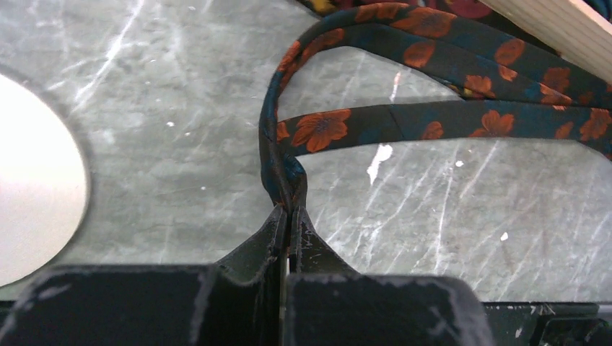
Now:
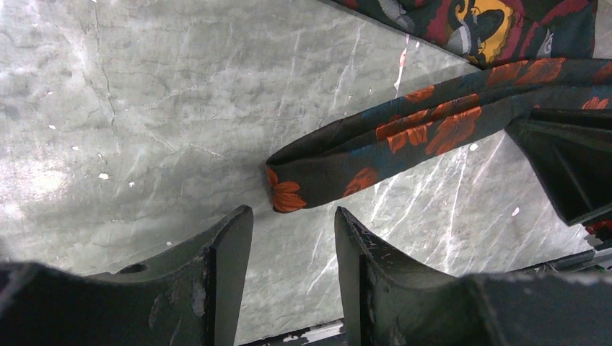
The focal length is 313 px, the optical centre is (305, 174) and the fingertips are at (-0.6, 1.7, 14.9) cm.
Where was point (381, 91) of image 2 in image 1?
[379, 100]
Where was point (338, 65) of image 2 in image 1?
[346, 75]
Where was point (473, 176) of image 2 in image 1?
[459, 190]
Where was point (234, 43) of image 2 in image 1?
[274, 48]
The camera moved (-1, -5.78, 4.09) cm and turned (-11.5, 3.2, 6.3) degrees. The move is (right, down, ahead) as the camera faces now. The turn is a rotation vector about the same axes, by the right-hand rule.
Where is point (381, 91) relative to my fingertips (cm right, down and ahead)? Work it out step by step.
In image 1: (379, 100)
Lens distortion: small
With the camera's turn undone = (379, 100) rotated by (11.5, -3.2, -6.3) degrees = (353, 23)
Parallax in y = 23 - 91 = -68 px
Pixels from centre = 23 - 174 = -151 px
Depth = (focal length * move down - pixels from centre * move ahead) / parallax = (313 * (-5.78) - (-151) * 4.09) / (-68) = (-1809.14 - (-617.59)) / (-68) = -1191.55 / (-68) = 17.5 cm
Right of the camera = (x - centre x) * depth / focal length = (381 - 305) * 17.5 / 313 = 4.2 cm
Down from the camera = (y - centre y) * depth / focal length = (91 - 174) * 17.5 / 313 = -4.6 cm
Offset = (right, down, depth) - fingertips = (4.2, -4.6, 17.5) - (-0.6, 1.7, 14.9) = (4.8, -6.3, 2.6) cm
Between the fingers? no
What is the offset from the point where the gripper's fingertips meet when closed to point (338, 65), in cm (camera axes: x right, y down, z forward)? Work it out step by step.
In image 1: (346, 75)
Lens distortion: small
With the camera's turn undone = (346, 75) rotated by (11.5, -3.2, -6.3) degrees = (316, -2)
Parallax in y = -2 - 65 = -67 px
Pixels from centre = -2 - 174 = -176 px
Depth = (focal length * move down - pixels from centre * move ahead) / parallax = (313 * (-5.78) - (-176) * 4.09) / (-67) = (-1809.14 - (-719.84)) / (-67) = -1089.3 / (-67) = 16.3 cm
Right of the camera = (x - centre x) * depth / focal length = (338 - 305) * 16.3 / 313 = 1.7 cm
Down from the camera = (y - centre y) * depth / focal length = (65 - 174) * 16.3 / 313 = -5.7 cm
Offset = (right, down, depth) - fingertips = (1.7, -5.7, 16.3) - (-0.6, 1.7, 14.9) = (2.3, -7.4, 1.4) cm
Between the fingers? no
